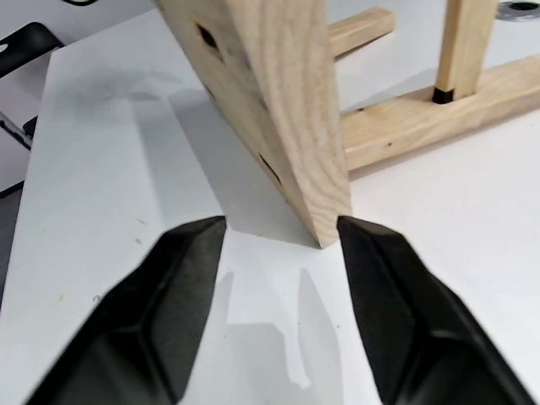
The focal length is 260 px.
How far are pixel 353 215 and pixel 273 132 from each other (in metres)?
0.089

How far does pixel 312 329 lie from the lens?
12.9 centimetres

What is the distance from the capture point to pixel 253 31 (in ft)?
0.232

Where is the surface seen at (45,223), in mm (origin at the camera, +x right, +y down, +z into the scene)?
(-204, 6, 230)

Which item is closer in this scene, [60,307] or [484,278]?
[484,278]

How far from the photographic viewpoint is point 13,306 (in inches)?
7.13

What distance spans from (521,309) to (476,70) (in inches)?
5.63

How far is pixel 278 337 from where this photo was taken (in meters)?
0.130

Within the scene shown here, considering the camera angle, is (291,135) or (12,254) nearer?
(291,135)

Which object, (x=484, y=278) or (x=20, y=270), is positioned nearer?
(x=484, y=278)

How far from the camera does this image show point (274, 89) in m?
0.083

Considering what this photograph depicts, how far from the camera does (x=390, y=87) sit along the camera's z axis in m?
0.237

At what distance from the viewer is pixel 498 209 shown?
0.145 meters

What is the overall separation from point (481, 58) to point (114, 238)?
0.280 m

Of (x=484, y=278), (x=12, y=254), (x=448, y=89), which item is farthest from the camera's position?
(x=12, y=254)

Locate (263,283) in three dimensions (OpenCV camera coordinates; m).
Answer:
(-0.006, 0.039, 0.150)

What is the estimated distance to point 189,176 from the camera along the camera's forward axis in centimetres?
22.6

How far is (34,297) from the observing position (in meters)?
0.182

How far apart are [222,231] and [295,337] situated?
0.225ft

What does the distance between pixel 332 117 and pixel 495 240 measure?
114 millimetres

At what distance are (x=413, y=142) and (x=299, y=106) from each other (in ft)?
0.394

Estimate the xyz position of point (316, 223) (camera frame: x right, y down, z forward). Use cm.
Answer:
(2.3, 0.4, 13.6)

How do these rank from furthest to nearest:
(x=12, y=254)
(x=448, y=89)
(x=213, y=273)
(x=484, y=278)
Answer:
(x=12, y=254) > (x=448, y=89) > (x=484, y=278) > (x=213, y=273)
